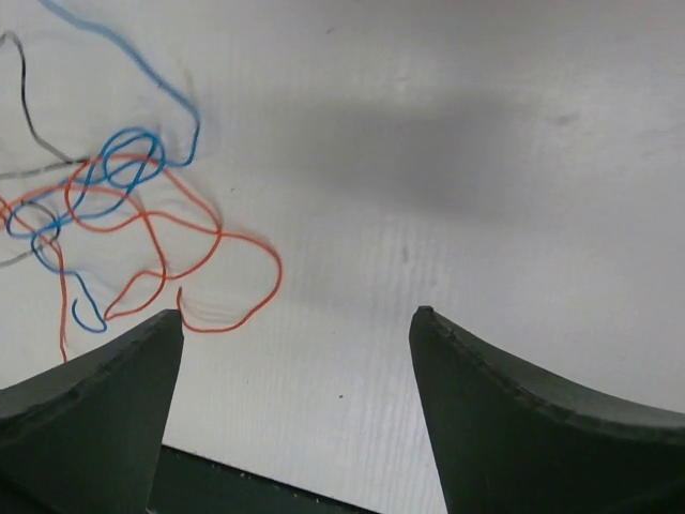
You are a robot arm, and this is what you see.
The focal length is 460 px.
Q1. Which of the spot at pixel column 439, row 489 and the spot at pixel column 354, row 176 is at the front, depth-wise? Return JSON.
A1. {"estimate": "spot at pixel column 354, row 176"}

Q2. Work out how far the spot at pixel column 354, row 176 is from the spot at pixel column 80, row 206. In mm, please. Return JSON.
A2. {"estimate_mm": 158}

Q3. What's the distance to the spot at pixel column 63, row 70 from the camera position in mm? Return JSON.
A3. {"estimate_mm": 220}

